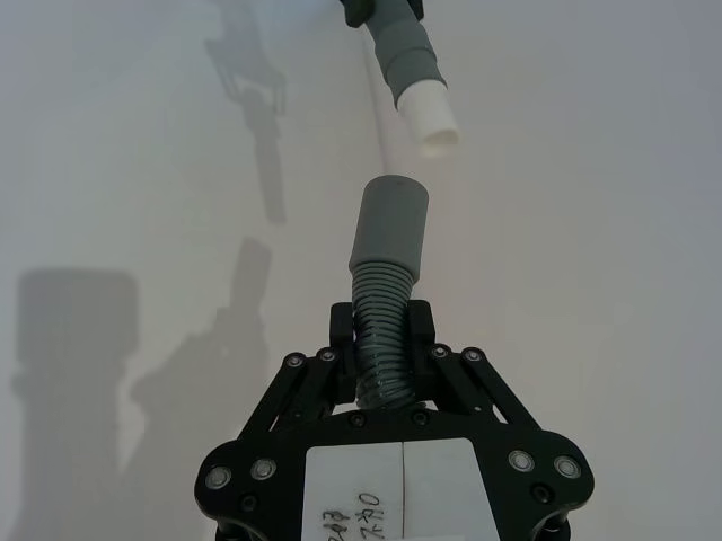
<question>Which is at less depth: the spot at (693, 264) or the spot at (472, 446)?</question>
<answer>the spot at (472, 446)</answer>
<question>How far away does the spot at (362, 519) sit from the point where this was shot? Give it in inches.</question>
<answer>around 3.7 inches</answer>
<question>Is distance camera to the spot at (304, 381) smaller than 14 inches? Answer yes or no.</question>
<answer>yes</answer>
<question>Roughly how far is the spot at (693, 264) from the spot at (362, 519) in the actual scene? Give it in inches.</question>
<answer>around 14.7 inches</answer>
